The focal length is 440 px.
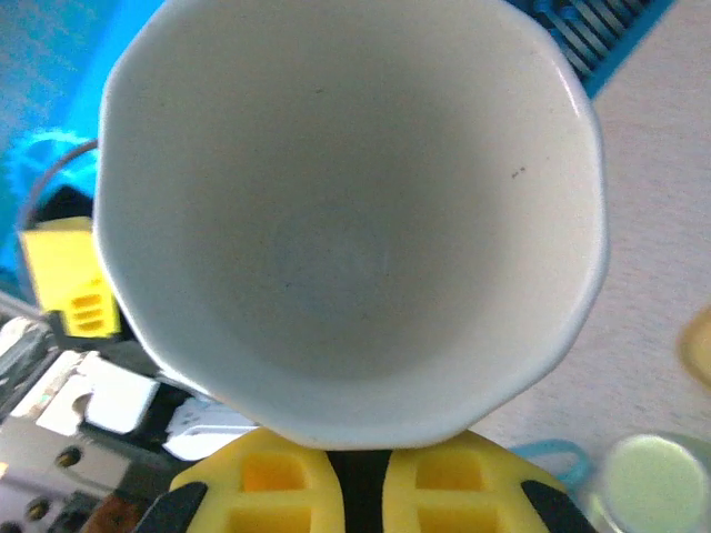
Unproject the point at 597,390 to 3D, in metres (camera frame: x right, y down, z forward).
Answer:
(0.215, 0.107, 0.387)

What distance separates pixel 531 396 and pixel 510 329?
410 mm

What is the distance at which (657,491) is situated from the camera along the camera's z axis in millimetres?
219

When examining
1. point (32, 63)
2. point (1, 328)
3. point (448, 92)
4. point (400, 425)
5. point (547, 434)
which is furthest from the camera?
point (1, 328)

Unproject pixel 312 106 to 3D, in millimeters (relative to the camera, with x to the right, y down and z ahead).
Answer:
(-10, -39, 101)

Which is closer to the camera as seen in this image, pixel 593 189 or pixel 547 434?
pixel 593 189

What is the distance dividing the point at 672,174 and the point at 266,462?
0.52 metres

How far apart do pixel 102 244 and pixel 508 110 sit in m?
0.07

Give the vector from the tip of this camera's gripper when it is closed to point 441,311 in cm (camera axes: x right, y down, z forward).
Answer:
(1.9, -2.5, 1.3)

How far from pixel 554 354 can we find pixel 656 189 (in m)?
0.49

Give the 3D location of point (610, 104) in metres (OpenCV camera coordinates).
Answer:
(0.347, -0.227, 0.589)

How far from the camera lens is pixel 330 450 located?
2.69 inches

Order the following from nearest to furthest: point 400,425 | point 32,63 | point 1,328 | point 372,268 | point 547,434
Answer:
point 400,425, point 372,268, point 547,434, point 32,63, point 1,328

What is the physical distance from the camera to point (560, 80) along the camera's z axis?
0.07 meters

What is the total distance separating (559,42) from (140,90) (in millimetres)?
753

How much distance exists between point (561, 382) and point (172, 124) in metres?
0.44

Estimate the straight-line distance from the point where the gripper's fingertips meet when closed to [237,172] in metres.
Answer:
0.07

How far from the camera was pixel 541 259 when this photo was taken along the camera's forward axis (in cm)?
8.1

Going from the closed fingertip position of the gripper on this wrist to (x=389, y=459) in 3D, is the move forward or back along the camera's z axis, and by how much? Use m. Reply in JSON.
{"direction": "back", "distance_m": 0.024}

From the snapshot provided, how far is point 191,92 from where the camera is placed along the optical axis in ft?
0.26

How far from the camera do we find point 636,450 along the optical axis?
23.8 cm

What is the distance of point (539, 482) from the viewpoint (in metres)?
0.06

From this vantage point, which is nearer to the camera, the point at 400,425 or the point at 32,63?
the point at 400,425

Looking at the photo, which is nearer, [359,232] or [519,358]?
[519,358]

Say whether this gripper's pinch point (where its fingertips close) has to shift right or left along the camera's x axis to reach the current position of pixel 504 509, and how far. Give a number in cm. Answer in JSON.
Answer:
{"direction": "right", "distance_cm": 1.8}

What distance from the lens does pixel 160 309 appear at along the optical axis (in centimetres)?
7.1

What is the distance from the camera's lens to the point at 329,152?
0.382ft
